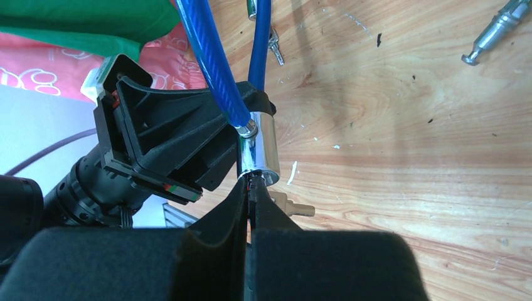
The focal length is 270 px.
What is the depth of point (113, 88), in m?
0.236
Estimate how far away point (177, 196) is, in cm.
19.5
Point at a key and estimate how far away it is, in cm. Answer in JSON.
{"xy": [280, 59], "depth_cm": 28.5}
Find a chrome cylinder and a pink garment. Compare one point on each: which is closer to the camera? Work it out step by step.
Chrome cylinder: at (257, 152), depth ~ 15.2 cm
Pink garment: at (45, 68), depth ~ 33.7 cm
Depths: 15.2 < 33.7
Closer to the camera: chrome cylinder
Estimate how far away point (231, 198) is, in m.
0.108
